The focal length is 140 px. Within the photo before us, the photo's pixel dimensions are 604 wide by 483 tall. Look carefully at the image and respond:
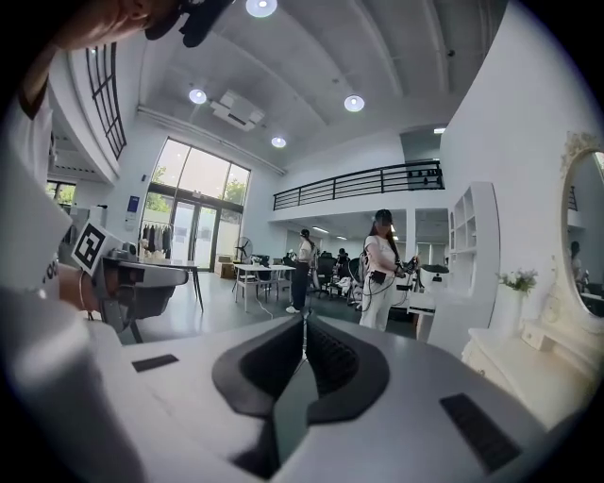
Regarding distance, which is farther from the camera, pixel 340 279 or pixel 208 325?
pixel 340 279

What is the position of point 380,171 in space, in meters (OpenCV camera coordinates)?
(2.168, -2.089, 3.544)

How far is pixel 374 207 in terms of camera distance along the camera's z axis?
350.1cm

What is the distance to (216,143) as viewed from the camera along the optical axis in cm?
436.5

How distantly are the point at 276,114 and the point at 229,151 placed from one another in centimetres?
233.9

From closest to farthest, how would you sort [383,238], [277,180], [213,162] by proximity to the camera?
[383,238] < [213,162] < [277,180]

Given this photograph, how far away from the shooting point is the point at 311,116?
4121mm

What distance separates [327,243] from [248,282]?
494.7 cm

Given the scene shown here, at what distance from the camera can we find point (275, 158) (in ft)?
19.44

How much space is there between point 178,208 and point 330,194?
16.965 feet

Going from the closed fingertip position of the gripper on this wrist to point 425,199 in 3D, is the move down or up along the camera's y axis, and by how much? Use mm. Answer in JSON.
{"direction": "up", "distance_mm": 1100}

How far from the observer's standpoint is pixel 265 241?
20.118ft

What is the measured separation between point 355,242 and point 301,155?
467.2 cm

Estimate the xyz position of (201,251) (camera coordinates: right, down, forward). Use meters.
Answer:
(-3.715, 0.256, 4.496)

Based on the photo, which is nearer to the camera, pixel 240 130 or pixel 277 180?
pixel 240 130

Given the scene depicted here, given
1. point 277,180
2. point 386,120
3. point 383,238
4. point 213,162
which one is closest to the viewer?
point 383,238

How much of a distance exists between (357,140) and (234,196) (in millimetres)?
5064

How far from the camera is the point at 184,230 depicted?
159.09 inches

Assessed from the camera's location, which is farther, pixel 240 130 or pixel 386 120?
pixel 240 130

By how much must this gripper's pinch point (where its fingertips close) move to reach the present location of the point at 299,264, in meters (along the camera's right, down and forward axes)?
(-0.089, 0.331, 2.564)

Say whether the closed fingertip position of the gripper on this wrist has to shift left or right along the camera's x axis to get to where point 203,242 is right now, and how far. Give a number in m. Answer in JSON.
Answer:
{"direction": "left", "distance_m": 3.658}

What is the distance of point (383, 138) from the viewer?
356.1 centimetres

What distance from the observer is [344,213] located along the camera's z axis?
4.08m

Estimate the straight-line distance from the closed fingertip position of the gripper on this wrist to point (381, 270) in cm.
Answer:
140.8

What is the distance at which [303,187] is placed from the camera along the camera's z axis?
5257 mm

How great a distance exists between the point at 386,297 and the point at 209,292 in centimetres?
337.5

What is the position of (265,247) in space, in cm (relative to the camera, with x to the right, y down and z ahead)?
(-171.1, 14.7, 612.9)
